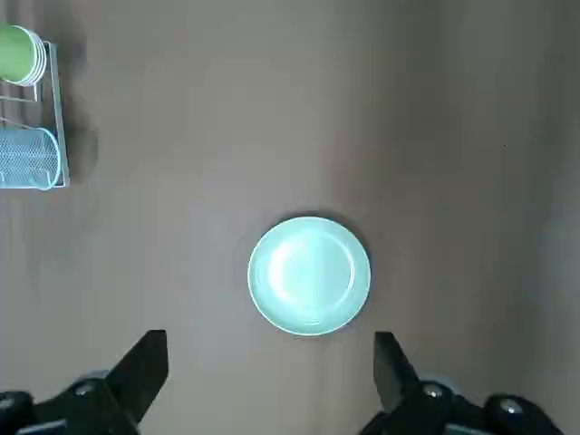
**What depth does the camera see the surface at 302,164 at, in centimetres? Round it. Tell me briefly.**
From the lens, the surface at 302,164 is about 58 cm away.

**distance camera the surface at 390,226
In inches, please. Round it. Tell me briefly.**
Along the camera's viewing axis, the surface at 390,226 is 23 in out.

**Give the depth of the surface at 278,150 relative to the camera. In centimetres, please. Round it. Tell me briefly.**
The range from the camera to the surface at 278,150 is 58 cm.

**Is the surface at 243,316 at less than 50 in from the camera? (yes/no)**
yes

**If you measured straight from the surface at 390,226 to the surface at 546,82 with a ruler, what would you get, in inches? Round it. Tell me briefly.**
The distance from the surface at 390,226 to the surface at 546,82 is 13 in.

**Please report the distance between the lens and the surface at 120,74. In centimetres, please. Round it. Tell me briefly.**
The surface at 120,74 sits 58 cm from the camera.

